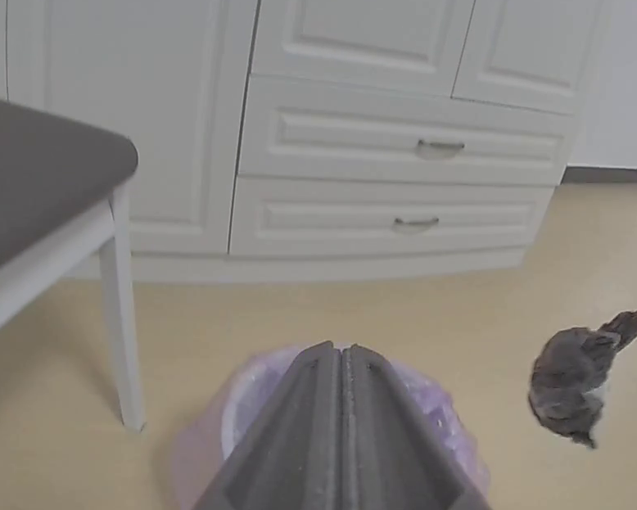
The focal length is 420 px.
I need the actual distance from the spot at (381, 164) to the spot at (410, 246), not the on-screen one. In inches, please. About 9.4 in, straight-line.
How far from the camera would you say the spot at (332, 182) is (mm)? About 814 mm from the camera.
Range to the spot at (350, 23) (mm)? The depth is 633 mm.
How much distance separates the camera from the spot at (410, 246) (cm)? Roughly 97.0 cm from the viewpoint.
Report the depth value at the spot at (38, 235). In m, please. Roughly 0.273 m.
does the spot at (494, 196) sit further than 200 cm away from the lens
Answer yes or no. no
